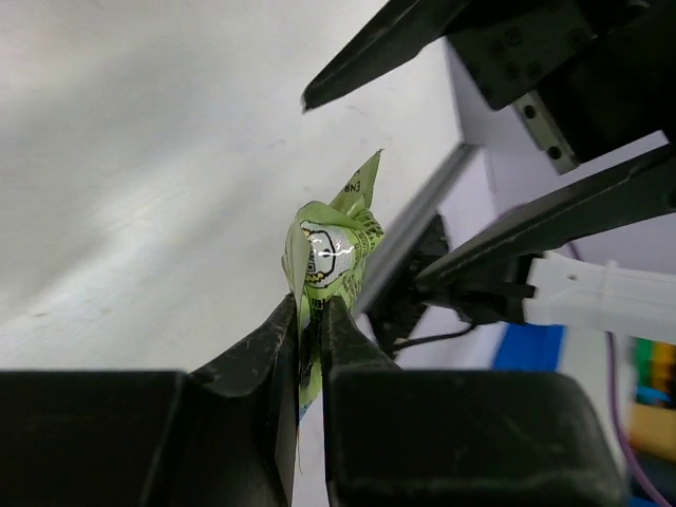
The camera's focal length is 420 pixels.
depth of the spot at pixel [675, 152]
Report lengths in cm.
Maybe 11.6 cm.

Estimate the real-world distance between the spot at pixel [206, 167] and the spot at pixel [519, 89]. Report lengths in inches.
I get 8.1 in.

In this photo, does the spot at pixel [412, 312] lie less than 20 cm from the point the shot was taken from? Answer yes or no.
No

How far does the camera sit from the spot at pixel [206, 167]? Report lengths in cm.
Roughly 29.1 cm from the viewpoint.

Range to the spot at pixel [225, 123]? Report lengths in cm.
29.9 cm, roughly.

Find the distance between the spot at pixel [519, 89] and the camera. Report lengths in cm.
The depth is 16.5 cm.

